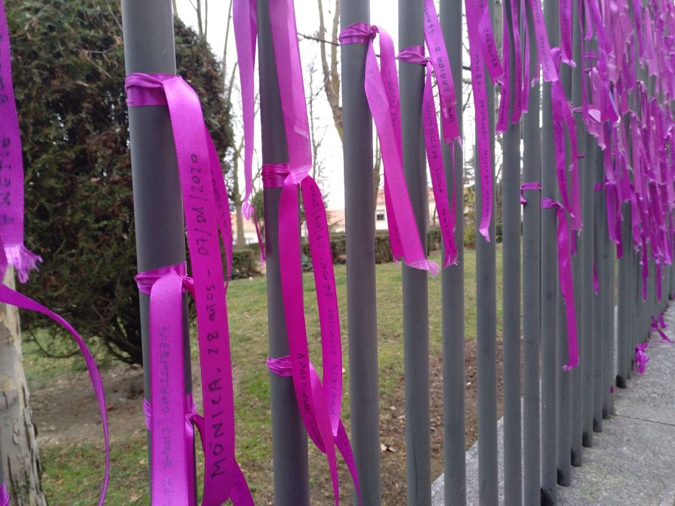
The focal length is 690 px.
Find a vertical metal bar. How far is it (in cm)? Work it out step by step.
Location: (562, 356)
Opposite edges: (562, 484), (565, 65)
Apparent size = √((565 - 562)² + (484 - 65)²) = 419 px
Actual size ≈ 111.2 cm
Depth = focal length × actual size / apparent size = 690 × 111.2 / 419 = 183.1 cm
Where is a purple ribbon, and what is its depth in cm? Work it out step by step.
Location: (297, 361)
Opposite edges: (284, 164), (335, 502)
Apparent size = √((335 - 284)² + (502 - 164)²) = 342 px
Actual size ≈ 47.2 cm
Depth = focal length × actual size / apparent size = 690 × 47.2 / 342 = 95.2 cm
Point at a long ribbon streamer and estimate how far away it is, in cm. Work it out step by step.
Location: (390, 142)
Opposite edges: (368, 25), (416, 268)
Apparent size = √((416 - 368)² + (268 - 25)²) = 248 px
Actual size ≈ 37.3 cm
Depth = focal length × actual size / apparent size = 690 × 37.3 / 248 = 103.8 cm
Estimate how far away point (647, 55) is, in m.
2.62
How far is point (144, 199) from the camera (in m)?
0.85
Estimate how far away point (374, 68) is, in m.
1.03
